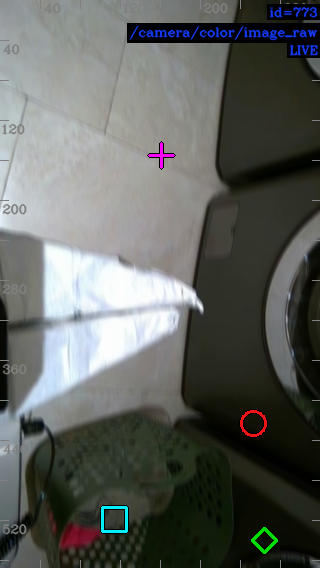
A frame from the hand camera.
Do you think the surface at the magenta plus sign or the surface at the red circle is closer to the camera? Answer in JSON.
{"estimate": "surface at the red circle"}
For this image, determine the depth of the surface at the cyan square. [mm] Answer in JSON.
{"estimate_mm": 773}
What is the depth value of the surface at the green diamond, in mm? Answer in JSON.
{"estimate_mm": 700}
